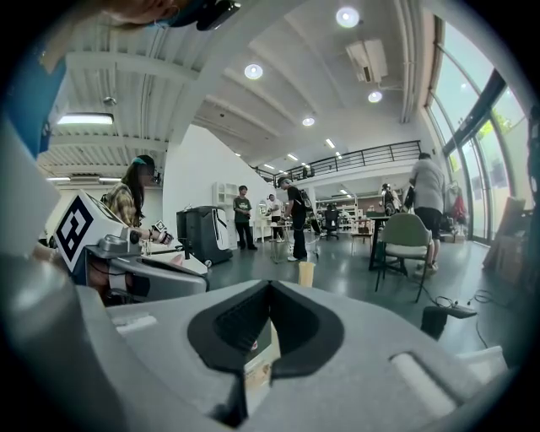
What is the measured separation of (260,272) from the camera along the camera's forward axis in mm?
1827

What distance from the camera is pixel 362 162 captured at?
180.49 inches

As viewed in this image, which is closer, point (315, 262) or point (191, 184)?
point (315, 262)

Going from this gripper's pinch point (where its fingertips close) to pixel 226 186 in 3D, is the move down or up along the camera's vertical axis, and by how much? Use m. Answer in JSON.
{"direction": "up", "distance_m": 0.941}

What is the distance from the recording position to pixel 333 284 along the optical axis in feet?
4.236

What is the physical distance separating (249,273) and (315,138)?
704.6 cm

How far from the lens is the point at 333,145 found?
21.639 feet

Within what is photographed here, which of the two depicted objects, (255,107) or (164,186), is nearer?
(164,186)

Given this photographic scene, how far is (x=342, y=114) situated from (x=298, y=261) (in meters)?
6.983

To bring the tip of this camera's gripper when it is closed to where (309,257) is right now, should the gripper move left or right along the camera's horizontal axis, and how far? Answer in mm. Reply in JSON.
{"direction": "right", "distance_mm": 736}

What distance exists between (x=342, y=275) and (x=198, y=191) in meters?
3.481

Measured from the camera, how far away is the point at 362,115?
410.9cm

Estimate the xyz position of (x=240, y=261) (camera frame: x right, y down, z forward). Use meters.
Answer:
(-0.588, 0.835, 2.278)

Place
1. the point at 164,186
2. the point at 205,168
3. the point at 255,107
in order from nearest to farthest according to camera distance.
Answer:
the point at 164,186 → the point at 205,168 → the point at 255,107

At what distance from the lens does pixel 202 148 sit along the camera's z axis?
3045 mm

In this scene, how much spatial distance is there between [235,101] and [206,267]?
6.509m

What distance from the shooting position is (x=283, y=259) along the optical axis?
7.815ft

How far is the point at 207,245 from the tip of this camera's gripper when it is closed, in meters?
2.213

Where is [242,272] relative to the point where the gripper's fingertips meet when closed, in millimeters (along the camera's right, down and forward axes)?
(-425, 780, 1691)

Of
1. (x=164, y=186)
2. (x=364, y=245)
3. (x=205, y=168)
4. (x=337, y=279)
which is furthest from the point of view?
(x=205, y=168)

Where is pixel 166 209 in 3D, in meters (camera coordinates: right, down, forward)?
(-1.930, -0.146, 1.955)

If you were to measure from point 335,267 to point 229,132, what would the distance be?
785.1 cm

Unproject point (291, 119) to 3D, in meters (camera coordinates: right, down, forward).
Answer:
(1.039, -5.077, 5.577)

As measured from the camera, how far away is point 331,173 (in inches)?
212.90

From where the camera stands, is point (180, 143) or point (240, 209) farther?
point (240, 209)

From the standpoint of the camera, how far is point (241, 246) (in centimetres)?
338.7

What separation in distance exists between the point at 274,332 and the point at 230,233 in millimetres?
3127
